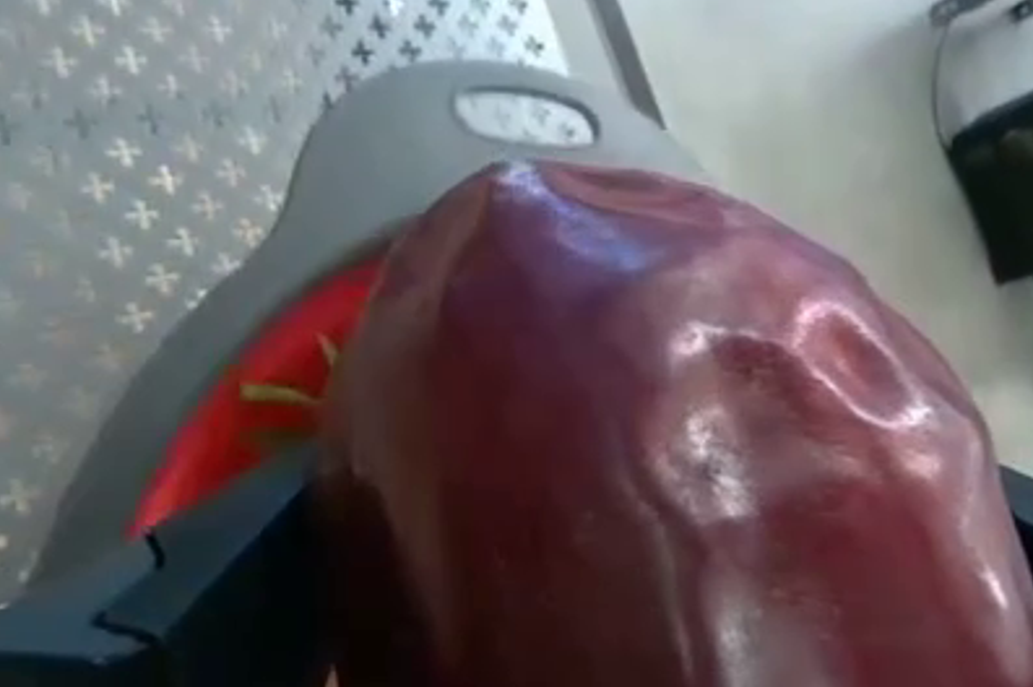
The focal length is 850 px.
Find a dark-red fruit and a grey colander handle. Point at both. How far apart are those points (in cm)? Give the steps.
Dark-red fruit: at (688, 485), depth: about 6.1 cm
Grey colander handle: at (524, 115), depth: about 17.1 cm
Offset across the image: about 5.6 cm
Depth offset = 17.1 - 6.1 = 11.0 cm
Straight-line distance = sqrt(offset across the image^2 + depth offset^2) = sqrt(5.6^2 + 11.0^2) = 12.3 cm
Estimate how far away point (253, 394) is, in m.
0.144
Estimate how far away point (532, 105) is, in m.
0.174
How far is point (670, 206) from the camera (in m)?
0.081
